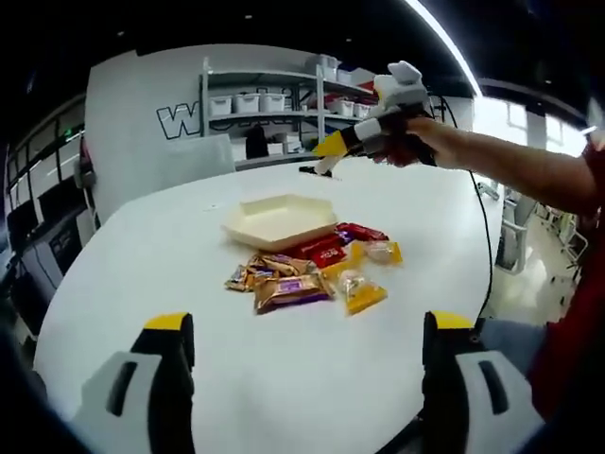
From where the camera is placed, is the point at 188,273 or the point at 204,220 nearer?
the point at 188,273

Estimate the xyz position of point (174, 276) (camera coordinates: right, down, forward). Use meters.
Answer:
(-0.202, 0.073, 0.248)

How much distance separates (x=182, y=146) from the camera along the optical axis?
0.927m

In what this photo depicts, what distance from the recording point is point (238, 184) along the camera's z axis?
77.7 cm

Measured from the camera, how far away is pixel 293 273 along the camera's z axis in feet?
0.796

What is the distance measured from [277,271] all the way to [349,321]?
111 mm

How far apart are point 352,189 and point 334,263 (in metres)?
0.420

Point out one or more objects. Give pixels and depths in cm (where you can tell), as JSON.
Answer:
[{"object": "white table", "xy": [189, 274], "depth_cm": 25.5}, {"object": "cream hexagonal container", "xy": [279, 219], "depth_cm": 41.2}, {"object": "black cable", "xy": [488, 238]}]

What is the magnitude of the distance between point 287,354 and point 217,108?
233.4cm

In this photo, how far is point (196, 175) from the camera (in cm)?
100.1

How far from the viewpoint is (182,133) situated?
1968 millimetres

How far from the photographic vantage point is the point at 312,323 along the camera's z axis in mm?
184

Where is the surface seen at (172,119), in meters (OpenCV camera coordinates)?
(-1.700, -1.371, 1.807)

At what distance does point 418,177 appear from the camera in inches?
34.01

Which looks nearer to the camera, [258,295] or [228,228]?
[258,295]

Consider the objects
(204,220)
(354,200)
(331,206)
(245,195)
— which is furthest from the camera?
(245,195)

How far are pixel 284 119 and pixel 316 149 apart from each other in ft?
9.302

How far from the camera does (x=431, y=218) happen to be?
0.403 m
